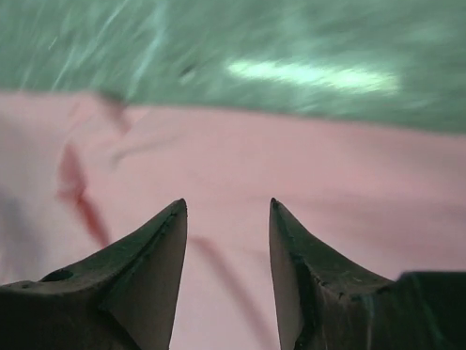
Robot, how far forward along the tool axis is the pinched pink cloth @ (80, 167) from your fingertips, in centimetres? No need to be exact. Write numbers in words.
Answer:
Fourteen centimetres.
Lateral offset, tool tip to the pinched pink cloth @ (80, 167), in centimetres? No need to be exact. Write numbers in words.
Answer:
Fifteen centimetres left.
